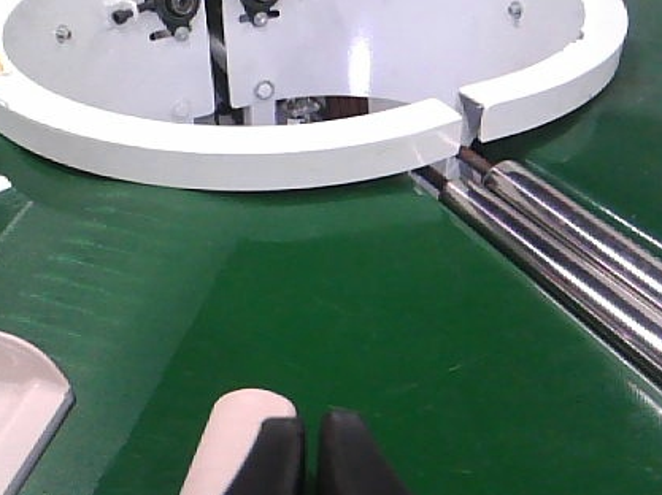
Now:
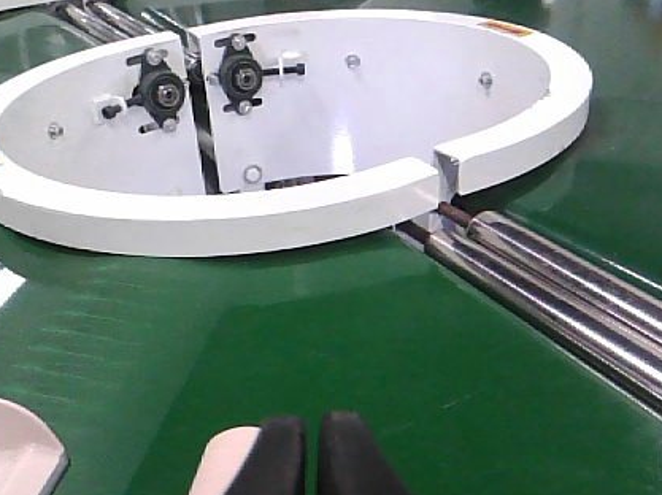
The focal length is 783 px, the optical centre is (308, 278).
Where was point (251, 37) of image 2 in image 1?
out of view
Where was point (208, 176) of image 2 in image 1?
[219, 88]
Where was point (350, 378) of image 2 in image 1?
[357, 331]
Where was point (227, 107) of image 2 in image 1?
[243, 17]
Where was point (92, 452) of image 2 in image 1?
[98, 391]
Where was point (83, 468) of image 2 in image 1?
[88, 407]
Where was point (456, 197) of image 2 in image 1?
[476, 142]
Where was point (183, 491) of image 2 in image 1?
[189, 442]
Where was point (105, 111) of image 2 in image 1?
[116, 16]
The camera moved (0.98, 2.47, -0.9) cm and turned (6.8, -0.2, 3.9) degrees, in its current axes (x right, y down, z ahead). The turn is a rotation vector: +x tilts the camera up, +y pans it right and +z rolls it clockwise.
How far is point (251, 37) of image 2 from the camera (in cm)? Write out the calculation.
Same point in image 1: out of view, so can't triangulate
Estimated depth ≈ 106.0 cm
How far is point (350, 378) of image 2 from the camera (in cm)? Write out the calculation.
Same point in image 1: (357, 331)
Lens distortion: small
Corrected for the turn = (357, 331) rotated by (-6.8, 0.2, -3.9) degrees = (367, 422)
Shift in y = 422 − 378 = 44 px
Pixels from centre = 422 − 278 = 144 px
Depth = (focal length × move down − pixels from centre × move ahead) ÷ shift = (783 × 2.47 − 144 × (-0.9)) ÷ 44 = (1934.01 − (-129.6)) ÷ 44 = 2063.61 ÷ 44 = 46.9 cm
